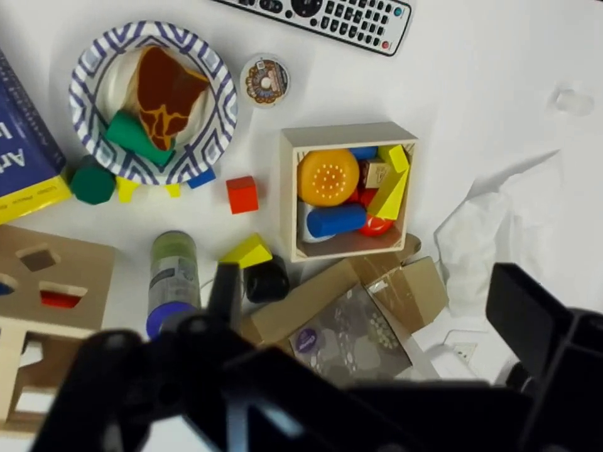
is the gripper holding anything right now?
nothing visible between the jaws
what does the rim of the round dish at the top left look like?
It has a blue and white geometric pattern around it.
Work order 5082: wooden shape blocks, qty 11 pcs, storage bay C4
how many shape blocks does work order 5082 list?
11 pcs
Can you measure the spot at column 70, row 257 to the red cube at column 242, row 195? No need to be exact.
Approx. 19 cm.
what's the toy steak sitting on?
a patterned paper plate or bowl
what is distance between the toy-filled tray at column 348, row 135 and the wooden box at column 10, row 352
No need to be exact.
Approx. 38 cm.
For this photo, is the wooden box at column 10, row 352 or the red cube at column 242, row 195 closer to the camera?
The wooden box.
